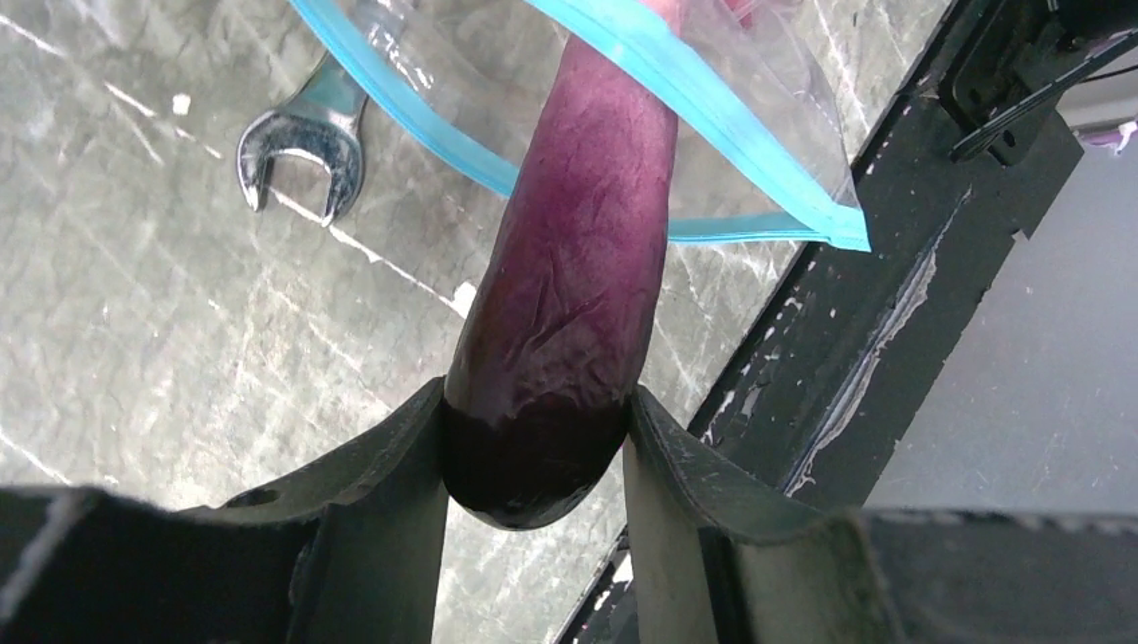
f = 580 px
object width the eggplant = 1.5 in
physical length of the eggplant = 4.0 in
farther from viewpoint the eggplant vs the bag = The bag
